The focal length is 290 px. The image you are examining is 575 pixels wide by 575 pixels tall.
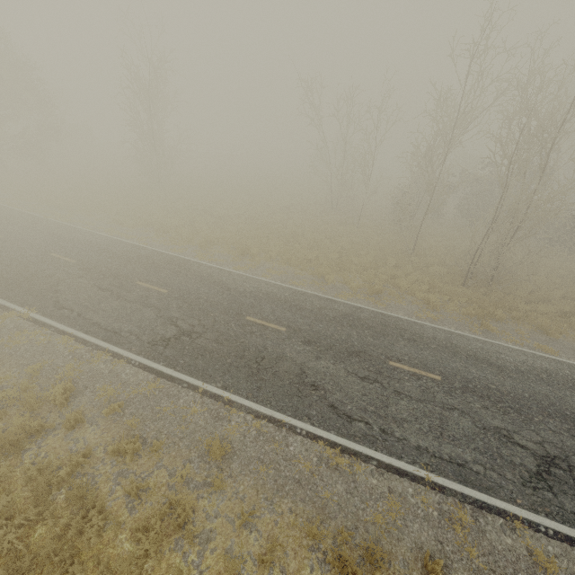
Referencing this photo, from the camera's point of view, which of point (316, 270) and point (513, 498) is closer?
point (513, 498)

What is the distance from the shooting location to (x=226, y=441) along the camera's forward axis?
770 centimetres

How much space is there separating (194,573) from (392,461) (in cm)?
502

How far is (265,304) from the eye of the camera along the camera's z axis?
13109 millimetres

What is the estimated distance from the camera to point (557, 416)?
912 centimetres

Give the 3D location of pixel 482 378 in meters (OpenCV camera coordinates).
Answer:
(6.96, 3.26, 10.28)

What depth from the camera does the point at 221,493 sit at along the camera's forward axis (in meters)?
6.63

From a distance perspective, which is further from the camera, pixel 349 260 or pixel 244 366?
pixel 349 260

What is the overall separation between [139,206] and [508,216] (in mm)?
26393

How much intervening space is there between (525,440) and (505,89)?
17367 mm

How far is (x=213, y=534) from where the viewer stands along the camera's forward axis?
5984mm

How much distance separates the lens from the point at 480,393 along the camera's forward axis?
9.66 meters

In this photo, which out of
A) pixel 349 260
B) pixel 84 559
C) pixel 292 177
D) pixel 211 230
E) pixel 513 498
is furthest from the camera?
pixel 292 177

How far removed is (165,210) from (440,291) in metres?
21.4

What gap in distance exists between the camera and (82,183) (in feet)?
94.4

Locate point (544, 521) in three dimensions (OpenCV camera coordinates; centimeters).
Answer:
(593, 540, 663)

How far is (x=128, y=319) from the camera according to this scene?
37.1ft

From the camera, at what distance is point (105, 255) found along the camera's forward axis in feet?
51.6

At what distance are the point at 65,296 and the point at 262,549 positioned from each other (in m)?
12.1

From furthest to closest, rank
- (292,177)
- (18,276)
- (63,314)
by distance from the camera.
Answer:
(292,177), (18,276), (63,314)

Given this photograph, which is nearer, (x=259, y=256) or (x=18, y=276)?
(x=18, y=276)
